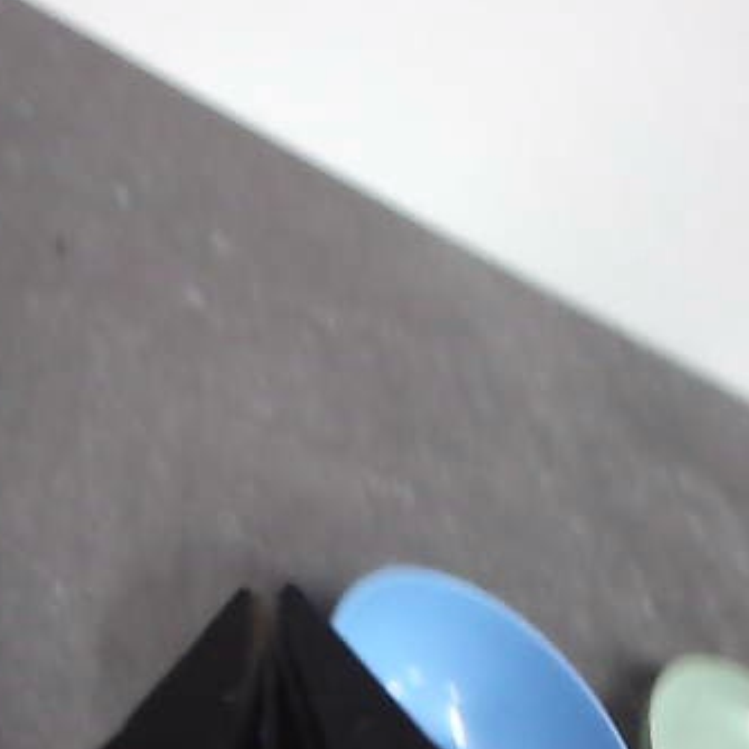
The end effector points straight at the blue bowl near (485,685) after shifting 8.2 centimetres to the right and 17.9 centimetres down.
Moving straight along its axis, the tool tip reaches the level of the blue bowl near (485,685) after 22.1 centimetres.
